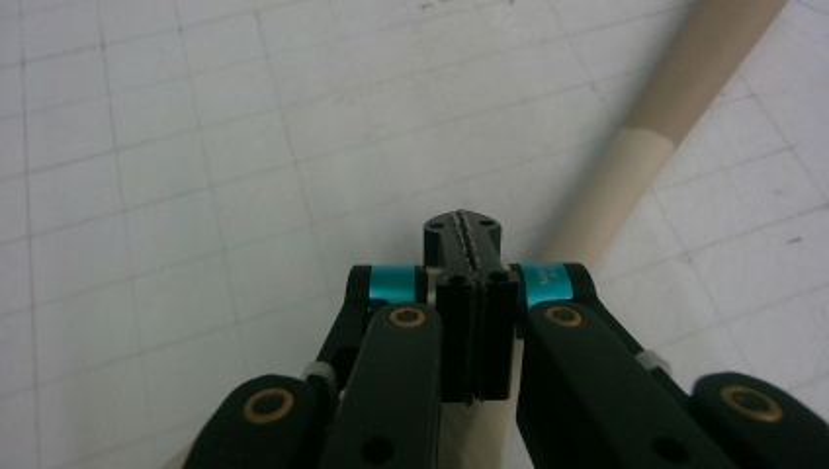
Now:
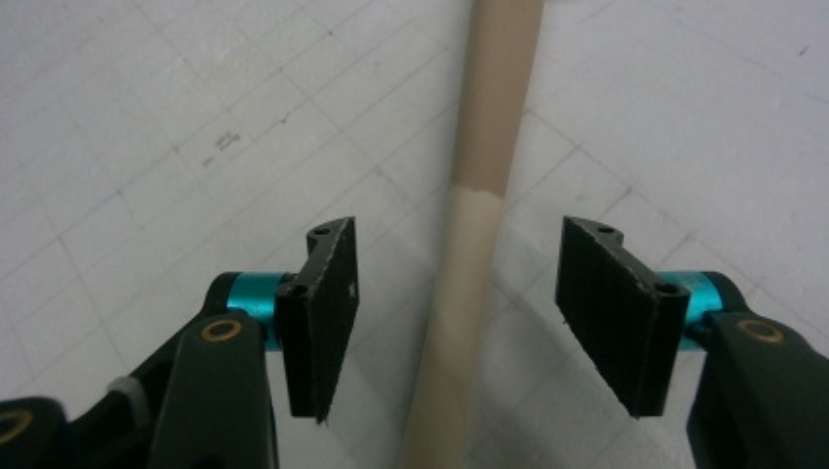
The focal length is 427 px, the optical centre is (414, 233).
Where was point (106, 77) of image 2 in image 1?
out of view
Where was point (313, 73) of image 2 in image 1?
out of view
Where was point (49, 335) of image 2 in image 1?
[222, 96]
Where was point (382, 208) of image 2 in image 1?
[586, 121]
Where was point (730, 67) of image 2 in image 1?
out of view
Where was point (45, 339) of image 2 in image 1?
[218, 98]
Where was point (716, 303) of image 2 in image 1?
on the gripper
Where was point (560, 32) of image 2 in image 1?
[809, 37]
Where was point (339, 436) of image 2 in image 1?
hidden
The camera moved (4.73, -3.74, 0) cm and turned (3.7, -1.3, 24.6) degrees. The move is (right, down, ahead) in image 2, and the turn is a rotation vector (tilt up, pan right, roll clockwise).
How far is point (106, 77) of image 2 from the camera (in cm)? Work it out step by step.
In image 1: out of view, so can't triangulate
Depth by eye ≈ 16.7 cm
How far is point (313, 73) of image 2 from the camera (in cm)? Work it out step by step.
In image 1: out of view, so can't triangulate
Depth by eye ≈ 15.3 cm
